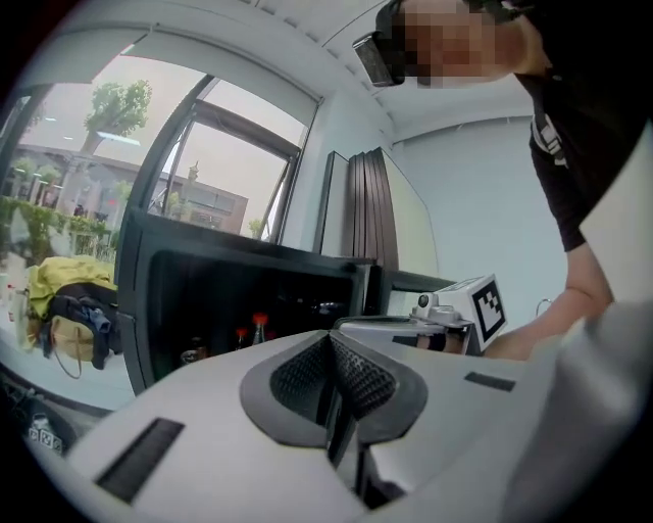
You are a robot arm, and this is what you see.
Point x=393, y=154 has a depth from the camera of 64 inches.
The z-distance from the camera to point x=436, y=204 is 50 inches.
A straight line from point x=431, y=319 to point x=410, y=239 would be 29 inches long.
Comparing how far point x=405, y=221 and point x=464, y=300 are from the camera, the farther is point x=405, y=221.
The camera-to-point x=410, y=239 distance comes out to 30 inches.
